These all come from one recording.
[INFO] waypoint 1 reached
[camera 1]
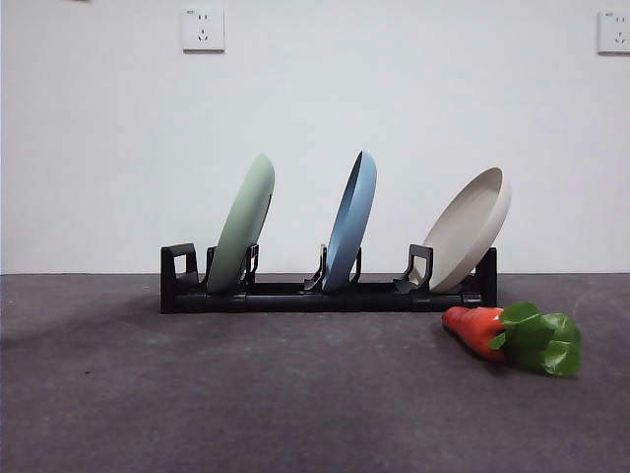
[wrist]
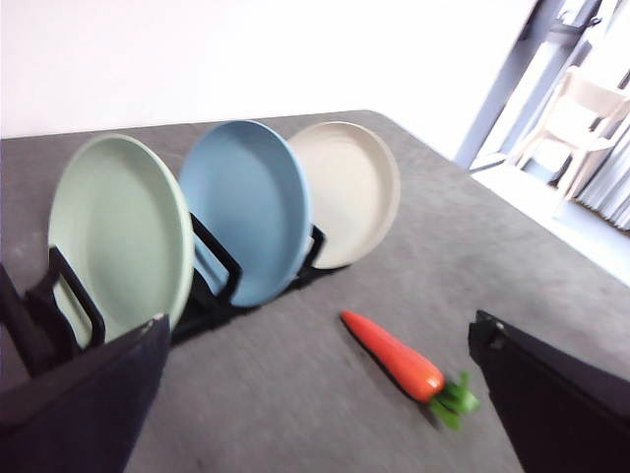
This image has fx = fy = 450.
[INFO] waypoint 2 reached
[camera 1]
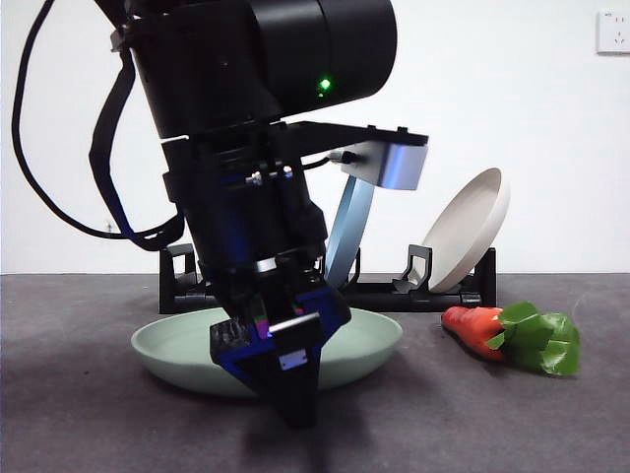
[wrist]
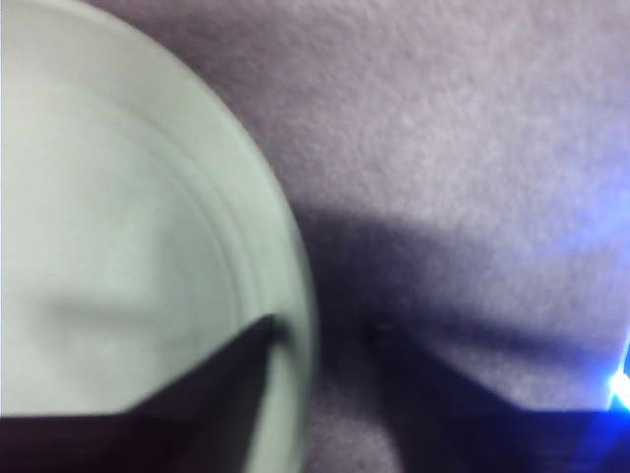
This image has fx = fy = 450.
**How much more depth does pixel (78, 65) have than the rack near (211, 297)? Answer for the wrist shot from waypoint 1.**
0.136 metres

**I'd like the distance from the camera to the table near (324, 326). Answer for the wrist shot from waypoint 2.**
0.144 metres

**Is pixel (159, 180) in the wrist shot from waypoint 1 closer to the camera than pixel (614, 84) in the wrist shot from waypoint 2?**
no

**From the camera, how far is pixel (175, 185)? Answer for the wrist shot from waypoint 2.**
0.146 metres

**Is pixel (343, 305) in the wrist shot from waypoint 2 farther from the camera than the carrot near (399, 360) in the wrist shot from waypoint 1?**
no

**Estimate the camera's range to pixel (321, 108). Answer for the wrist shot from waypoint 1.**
1.055 metres

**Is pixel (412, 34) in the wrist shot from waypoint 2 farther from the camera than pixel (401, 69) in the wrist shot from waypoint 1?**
no

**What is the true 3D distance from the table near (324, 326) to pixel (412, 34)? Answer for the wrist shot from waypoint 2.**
0.093 metres

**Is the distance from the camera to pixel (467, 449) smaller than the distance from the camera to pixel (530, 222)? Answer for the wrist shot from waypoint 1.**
yes

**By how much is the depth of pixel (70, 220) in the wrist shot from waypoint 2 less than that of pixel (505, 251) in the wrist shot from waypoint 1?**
0.671 metres

